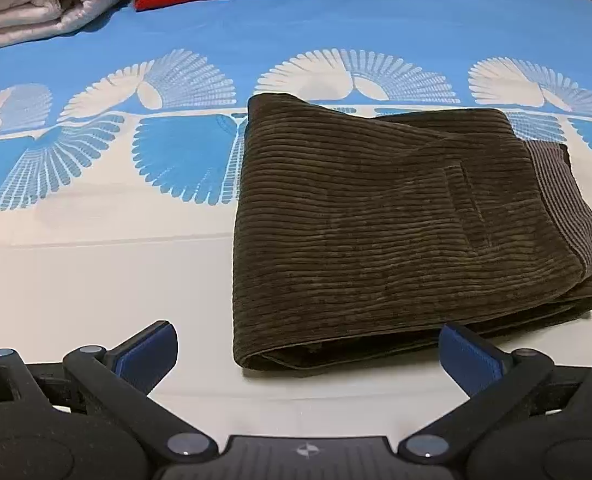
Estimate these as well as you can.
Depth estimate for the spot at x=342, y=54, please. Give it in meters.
0.578m
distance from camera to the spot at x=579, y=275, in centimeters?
25.6cm
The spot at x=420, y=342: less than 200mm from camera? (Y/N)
N
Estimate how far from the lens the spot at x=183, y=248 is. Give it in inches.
14.6in
